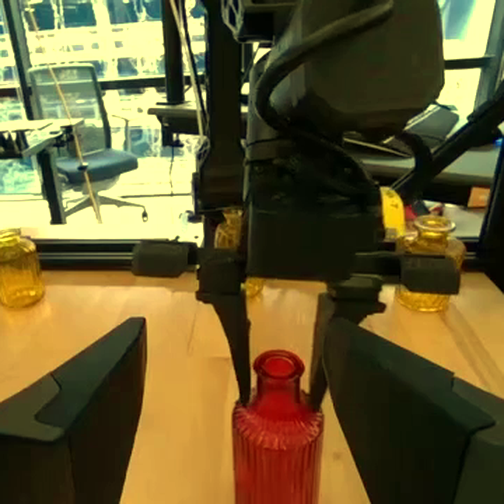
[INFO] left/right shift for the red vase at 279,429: Right 42mm.
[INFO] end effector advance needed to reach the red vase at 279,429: 123mm.
